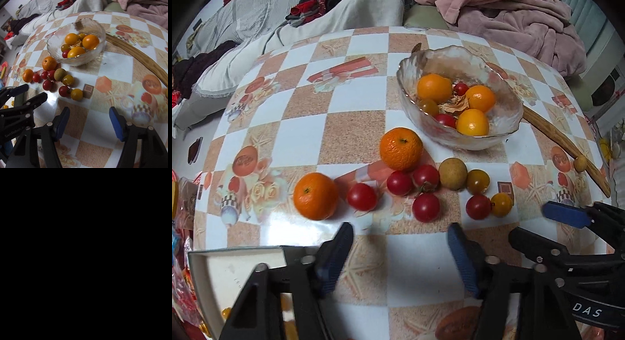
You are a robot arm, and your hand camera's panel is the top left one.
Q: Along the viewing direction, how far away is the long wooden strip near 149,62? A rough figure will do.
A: 12 centimeters
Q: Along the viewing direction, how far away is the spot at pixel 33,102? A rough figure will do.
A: 11 centimeters
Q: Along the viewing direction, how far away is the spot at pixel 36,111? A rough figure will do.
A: 16 centimeters
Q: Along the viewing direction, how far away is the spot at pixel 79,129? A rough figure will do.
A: 13 centimeters
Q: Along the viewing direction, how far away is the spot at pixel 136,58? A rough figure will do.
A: 14 centimeters
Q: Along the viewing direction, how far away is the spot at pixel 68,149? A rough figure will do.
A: 12 centimeters
